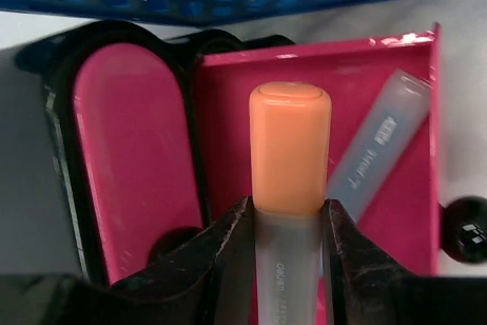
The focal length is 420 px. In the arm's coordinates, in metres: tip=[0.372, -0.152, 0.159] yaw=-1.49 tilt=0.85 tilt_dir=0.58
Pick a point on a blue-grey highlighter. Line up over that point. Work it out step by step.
Blue-grey highlighter: pixel (382, 147)
Going straight down, the gripper lands at: (290, 207)
Gap right in the image ≈ 0.012 m
Gap up in the image ≈ 0.015 m
Image right, in the arm's axes = (cos(yaw), sin(yaw)) = (cos(-1.49), sin(-1.49)) = (0.081, -0.997)
Image up, in the arm's axes = (-sin(yaw), cos(yaw)) = (0.997, 0.081)
Move = gap right × image right + gap up × image up = 0.012 × (0.081, -0.997) + 0.015 × (0.997, 0.081) = (0.016, -0.011) m
Goal = tip + move = (0.372, -0.152) + (0.016, -0.011) = (0.388, -0.163) m
Length of the move = √(0.016² + (-0.011)²) = 0.019 m
Lined up to begin with (within 0.02 m)? 0.019 < 0.02, so yes
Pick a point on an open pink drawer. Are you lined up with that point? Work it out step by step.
Open pink drawer: pixel (387, 210)
Going straight down, the gripper lands at: (290, 207)
Gap right in the image ≈ 0.009 m
Gap up in the image ≈ -0.022 m
Image right, in the arm's axes = (cos(yaw), sin(yaw)) = (cos(-1.49), sin(-1.49)) = (0.081, -0.997)
Image up, in the arm's axes = (-sin(yaw), cos(yaw)) = (0.997, 0.081)
Move = gap right × image right + gap up × image up = 0.009 × (0.081, -0.997) + (-0.022) × (0.997, 0.081) = (-0.021, -0.011) m
Goal = tip + move = (0.372, -0.152) + (-0.021, -0.011) = (0.351, -0.163) m
Length of the move = √((-0.021)² + (-0.011)²) = 0.024 m
Lined up (within 0.02 m)? 0.024 ≥ 0.02, so no
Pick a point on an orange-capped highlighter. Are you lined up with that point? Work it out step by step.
Orange-capped highlighter: pixel (288, 147)
Going straight down, the gripper lands at: (290, 207)
Gap right in the image ≈ 0.012 m
Gap up in the image ≈ 0.025 m
Image right, in the arm's axes = (cos(yaw), sin(yaw)) = (cos(-1.49), sin(-1.49)) = (0.081, -0.997)
Image up, in the arm's axes = (-sin(yaw), cos(yaw)) = (0.997, 0.081)
Move = gap right × image right + gap up × image up = 0.012 × (0.081, -0.997) + 0.025 × (0.997, 0.081) = (0.026, -0.010) m
Goal = tip + move = (0.372, -0.152) + (0.026, -0.010) = (0.398, -0.162) m
Length of the move = √(0.026² + (-0.010)²) = 0.028 m
Lined up (within 0.02 m)? 0.028 ≥ 0.02, so no
